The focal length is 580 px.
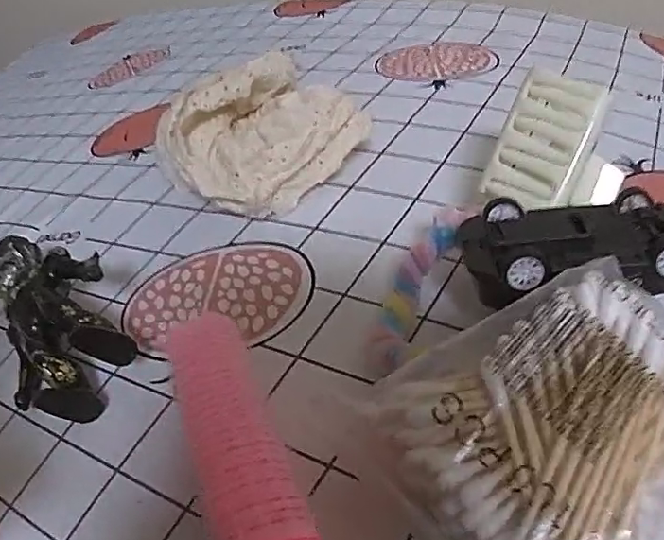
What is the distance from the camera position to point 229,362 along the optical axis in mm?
154

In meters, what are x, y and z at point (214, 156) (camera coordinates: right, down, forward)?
(-0.047, -0.049, 0.237)

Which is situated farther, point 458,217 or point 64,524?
point 458,217

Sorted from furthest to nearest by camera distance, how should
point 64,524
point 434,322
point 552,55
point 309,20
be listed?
1. point 309,20
2. point 552,55
3. point 434,322
4. point 64,524

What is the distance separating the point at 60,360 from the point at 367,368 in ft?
0.327

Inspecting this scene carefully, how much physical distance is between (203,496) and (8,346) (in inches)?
5.59

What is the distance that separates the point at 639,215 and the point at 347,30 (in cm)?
30.2

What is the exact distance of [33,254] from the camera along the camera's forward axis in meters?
0.205

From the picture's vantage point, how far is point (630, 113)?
0.269 m

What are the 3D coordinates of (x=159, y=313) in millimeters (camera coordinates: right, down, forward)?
(-64, 15, 211)

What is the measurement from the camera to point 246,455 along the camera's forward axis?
0.418 feet

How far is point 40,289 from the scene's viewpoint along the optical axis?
0.190 m

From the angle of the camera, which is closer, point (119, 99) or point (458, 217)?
point (458, 217)

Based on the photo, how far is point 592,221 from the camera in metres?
0.160

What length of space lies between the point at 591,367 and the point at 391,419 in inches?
1.87

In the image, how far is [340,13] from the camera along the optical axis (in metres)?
0.436

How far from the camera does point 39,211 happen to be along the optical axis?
0.298m

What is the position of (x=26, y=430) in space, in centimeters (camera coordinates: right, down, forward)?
(-10.9, 5.2, 18.1)

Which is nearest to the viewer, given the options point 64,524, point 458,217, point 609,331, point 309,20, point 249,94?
point 609,331

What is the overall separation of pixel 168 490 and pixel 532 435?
102 mm

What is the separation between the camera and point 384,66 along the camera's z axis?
34.2 cm

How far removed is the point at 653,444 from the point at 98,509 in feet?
0.494

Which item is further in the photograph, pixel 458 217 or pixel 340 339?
pixel 458 217
